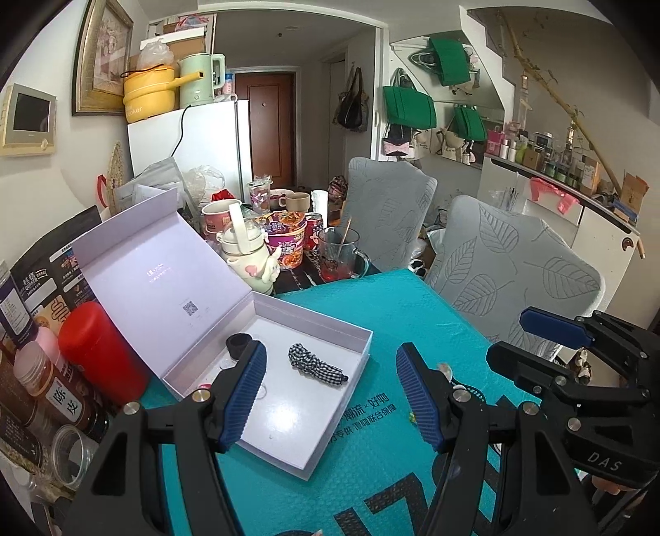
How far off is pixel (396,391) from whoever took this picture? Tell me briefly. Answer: The z-distance from the camera to pixel (396,391) is 33.5 cm.
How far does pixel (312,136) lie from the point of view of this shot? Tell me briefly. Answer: The camera sees pixel (312,136) at a depth of 311.8 cm.
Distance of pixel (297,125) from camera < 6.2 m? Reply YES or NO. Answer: YES
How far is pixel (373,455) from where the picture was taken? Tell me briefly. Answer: In this image, the depth of pixel (373,455) is roughly 25.4 cm.
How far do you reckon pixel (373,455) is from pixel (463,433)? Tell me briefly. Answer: As the crow flies, pixel (373,455) to pixel (463,433) is 26.5 cm.
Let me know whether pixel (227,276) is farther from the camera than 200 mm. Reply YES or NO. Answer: YES
